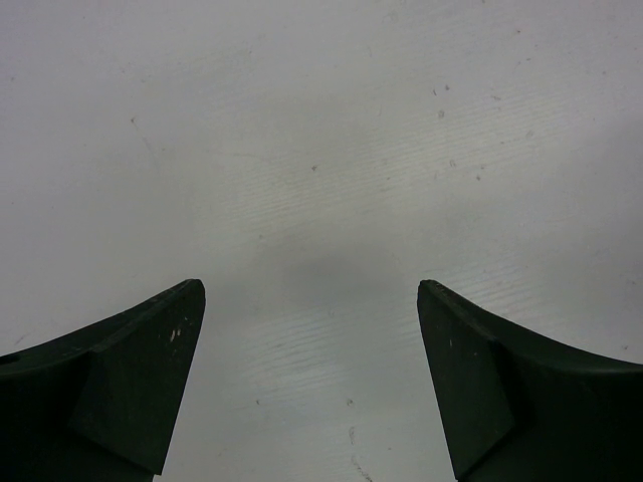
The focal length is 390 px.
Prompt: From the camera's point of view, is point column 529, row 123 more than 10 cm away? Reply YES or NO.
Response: YES.

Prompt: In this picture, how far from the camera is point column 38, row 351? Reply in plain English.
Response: 8.2 cm from the camera.

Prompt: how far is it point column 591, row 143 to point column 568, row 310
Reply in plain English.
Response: It's about 10.2 cm.

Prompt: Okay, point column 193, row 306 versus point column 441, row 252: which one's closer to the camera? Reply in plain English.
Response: Point column 193, row 306, it seems.

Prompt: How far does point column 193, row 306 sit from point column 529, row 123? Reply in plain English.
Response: Somewhere around 21.7 cm.

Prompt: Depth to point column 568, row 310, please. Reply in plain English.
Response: It's 23.9 cm away.

